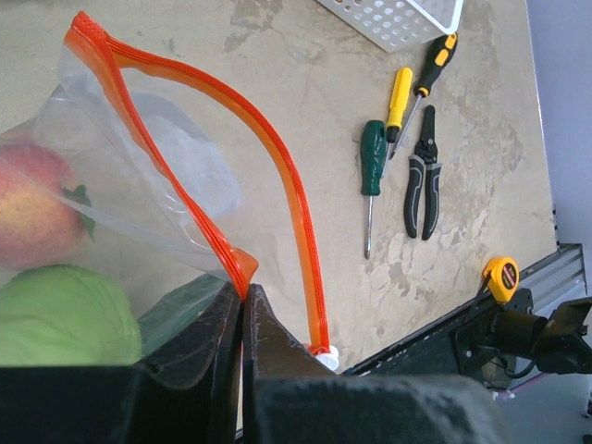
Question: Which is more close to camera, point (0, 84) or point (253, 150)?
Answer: Point (0, 84).

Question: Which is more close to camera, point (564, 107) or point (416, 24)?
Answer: Point (416, 24).

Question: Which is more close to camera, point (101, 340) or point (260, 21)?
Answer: Point (101, 340).

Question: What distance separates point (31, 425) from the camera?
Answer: 0.028 m.

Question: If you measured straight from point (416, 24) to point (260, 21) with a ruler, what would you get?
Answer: 0.168 m.

